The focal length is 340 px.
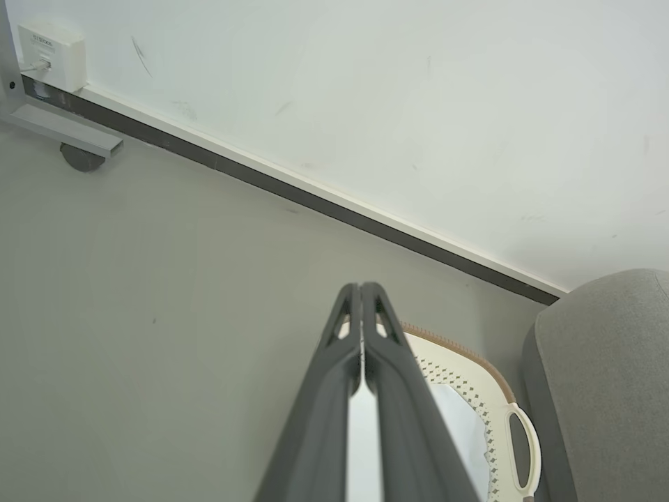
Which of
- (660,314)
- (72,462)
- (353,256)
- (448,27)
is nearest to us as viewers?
(72,462)

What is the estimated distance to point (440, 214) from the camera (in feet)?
2.509

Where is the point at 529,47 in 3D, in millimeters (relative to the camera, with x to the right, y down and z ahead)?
(310, -325, 527)

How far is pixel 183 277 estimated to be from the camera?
575 mm

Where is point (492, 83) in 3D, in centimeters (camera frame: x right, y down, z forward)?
(27.0, -28.7, 57.1)

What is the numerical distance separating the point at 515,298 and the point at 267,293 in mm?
655

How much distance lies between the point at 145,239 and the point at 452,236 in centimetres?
63.8

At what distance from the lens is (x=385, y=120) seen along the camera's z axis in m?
0.645

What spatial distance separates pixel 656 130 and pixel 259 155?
2.473 ft

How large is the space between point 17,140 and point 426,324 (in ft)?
2.787

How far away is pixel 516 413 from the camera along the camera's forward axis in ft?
1.432

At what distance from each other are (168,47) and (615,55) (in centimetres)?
74.9

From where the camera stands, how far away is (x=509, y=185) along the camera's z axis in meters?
0.690

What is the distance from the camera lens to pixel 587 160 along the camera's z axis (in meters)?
0.627

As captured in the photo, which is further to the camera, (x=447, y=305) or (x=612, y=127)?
(x=447, y=305)

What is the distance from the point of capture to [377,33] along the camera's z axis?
55.2 centimetres

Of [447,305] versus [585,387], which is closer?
[585,387]

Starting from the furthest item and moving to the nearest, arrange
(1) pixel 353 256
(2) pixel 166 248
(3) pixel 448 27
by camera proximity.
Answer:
(1) pixel 353 256, (2) pixel 166 248, (3) pixel 448 27

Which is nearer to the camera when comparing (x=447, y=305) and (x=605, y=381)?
(x=605, y=381)

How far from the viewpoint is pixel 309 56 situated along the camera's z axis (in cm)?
59.3

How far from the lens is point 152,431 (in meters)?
0.419

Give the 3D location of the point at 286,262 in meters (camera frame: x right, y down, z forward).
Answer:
(-0.094, 0.023, 0.676)

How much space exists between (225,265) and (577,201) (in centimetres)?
72.3
